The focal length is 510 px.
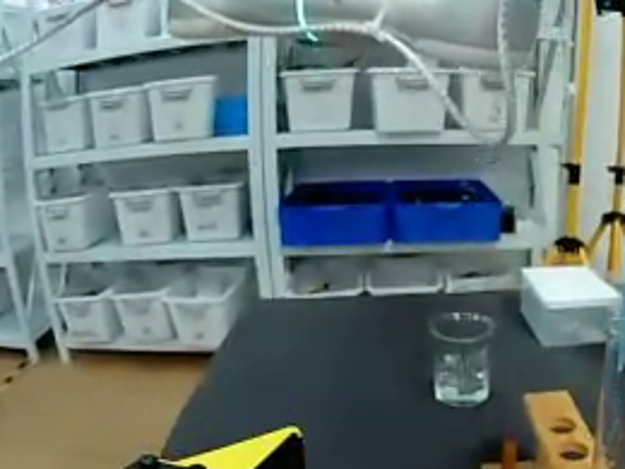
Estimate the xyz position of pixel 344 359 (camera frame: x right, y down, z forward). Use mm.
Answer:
(36, 152, 612)

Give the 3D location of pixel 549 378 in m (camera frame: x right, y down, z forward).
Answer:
(0.258, 0.163, 0.505)

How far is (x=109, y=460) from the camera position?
158.2 cm

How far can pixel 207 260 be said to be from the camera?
2.36 metres

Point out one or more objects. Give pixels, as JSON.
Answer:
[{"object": "clear test tube", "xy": [621, 383]}]

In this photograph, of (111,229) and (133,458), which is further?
(111,229)

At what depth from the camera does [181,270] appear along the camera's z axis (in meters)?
2.36

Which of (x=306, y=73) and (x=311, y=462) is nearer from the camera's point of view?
(x=311, y=462)

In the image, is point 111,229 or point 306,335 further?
point 111,229

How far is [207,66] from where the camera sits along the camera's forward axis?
90.97 inches

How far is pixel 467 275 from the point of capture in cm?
223.9

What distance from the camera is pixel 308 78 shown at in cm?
185.3

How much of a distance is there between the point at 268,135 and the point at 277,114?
16.4 cm

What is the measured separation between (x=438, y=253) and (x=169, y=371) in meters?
1.35

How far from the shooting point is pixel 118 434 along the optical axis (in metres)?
1.74

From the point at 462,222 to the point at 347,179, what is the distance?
77.1cm

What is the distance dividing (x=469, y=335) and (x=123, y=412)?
69.95 inches

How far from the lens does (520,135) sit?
5.862 ft
